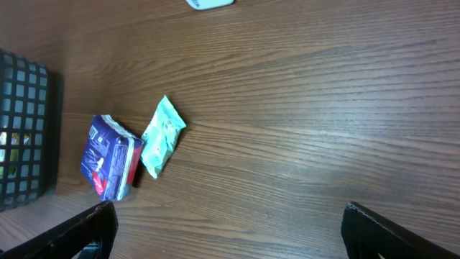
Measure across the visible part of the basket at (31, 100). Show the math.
True size ≈ 33.6 cm
Edge pixels: (31, 60), (31, 201)
Size in pixels = 201 - 60 = 141 px
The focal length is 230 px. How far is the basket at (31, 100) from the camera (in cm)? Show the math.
Depth = focal length · true size / size in pixels = 230 · 33.6 / 141 = 54.8 cm
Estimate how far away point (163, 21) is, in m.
0.479
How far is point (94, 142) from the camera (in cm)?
43.7
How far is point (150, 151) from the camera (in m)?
0.433
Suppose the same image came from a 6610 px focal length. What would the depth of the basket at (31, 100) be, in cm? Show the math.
Depth = focal length · true size / size in pixels = 6610 · 33.6 / 141 = 1575.1 cm
